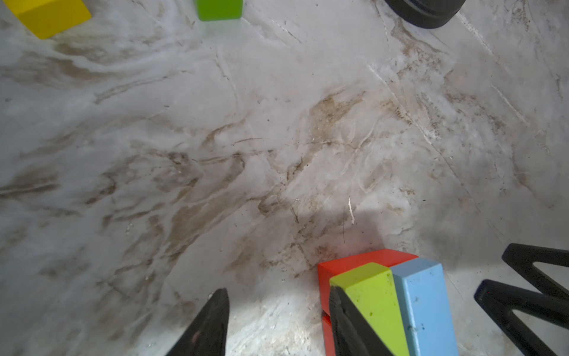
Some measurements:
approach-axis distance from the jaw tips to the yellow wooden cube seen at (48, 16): 7 cm.
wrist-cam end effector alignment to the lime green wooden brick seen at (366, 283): 4 cm right, then 0 cm up.
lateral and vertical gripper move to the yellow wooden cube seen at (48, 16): 12 cm left, then 12 cm up.
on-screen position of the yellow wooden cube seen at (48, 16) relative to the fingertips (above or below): Above.
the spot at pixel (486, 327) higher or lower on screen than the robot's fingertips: Lower.
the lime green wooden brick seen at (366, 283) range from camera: 10 cm.
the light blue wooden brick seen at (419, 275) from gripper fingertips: 8 cm.
